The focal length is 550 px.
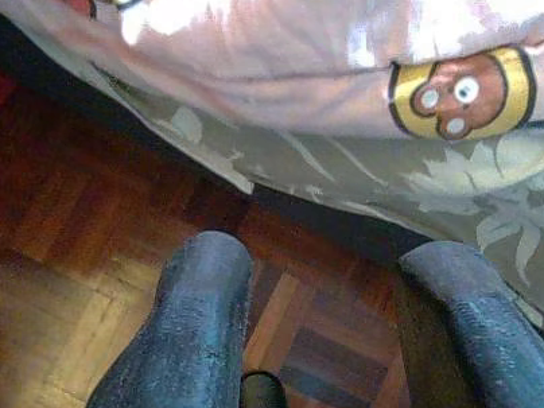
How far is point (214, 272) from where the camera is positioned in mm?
82

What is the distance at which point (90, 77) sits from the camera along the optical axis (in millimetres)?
478

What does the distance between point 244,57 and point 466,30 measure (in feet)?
0.370

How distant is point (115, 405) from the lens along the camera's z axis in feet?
0.197

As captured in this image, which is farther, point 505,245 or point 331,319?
point 331,319

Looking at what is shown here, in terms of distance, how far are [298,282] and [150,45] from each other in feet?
1.485

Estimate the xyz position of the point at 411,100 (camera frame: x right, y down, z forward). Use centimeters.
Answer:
(7.2, -5.4, 28.3)

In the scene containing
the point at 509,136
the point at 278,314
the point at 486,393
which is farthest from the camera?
the point at 278,314

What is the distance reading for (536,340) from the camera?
67mm

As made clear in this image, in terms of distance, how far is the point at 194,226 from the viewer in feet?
2.347

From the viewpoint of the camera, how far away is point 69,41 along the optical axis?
1.153 feet

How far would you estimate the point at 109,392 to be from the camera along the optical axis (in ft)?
0.209

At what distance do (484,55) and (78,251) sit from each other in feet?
1.884

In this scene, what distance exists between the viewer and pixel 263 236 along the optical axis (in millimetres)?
717

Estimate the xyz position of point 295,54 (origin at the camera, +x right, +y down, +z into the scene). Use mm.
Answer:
(12, -77, 284)

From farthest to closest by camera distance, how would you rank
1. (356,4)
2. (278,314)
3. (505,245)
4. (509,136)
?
1. (278,314)
2. (505,245)
3. (509,136)
4. (356,4)

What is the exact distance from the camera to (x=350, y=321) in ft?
2.311

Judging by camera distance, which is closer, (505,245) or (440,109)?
(440,109)

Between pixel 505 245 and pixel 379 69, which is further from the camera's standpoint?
pixel 505 245

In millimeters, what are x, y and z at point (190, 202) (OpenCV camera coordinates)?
(-105, -3, 722)

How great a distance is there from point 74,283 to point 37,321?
0.065 meters

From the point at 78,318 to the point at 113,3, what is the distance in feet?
1.589

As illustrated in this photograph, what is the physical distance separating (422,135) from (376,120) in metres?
0.027
